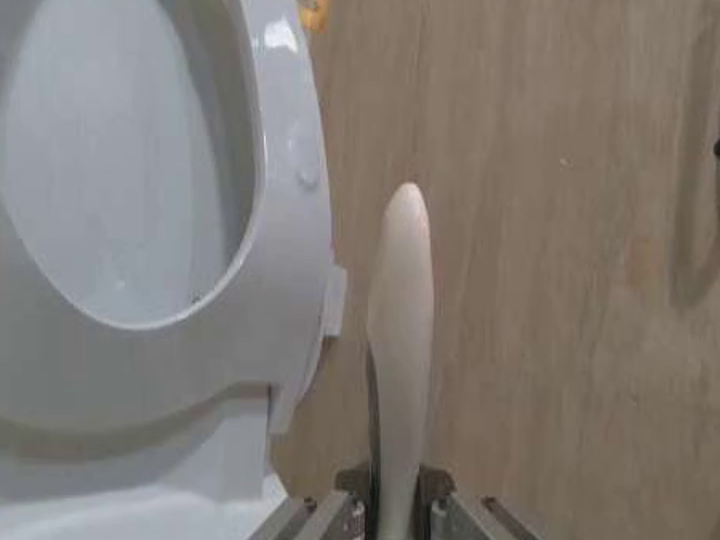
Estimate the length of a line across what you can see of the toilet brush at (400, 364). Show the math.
Actual size ≈ 2.0 cm
Endpoints: (371, 363), (430, 365)
Size in the image = √((430 − 371)² + (365 − 363)²) = 59 px
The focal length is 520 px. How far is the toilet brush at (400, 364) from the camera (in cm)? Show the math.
Depth = focal length × actual size / size in the image = 520 × 2.0 / 59 = 17.6 cm
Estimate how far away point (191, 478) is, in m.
0.452
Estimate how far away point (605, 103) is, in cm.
65.4
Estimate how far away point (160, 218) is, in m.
0.460
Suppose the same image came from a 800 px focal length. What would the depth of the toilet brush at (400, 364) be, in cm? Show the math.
Depth = focal length × actual size / size in the image = 800 × 2.0 / 59 = 27.1 cm
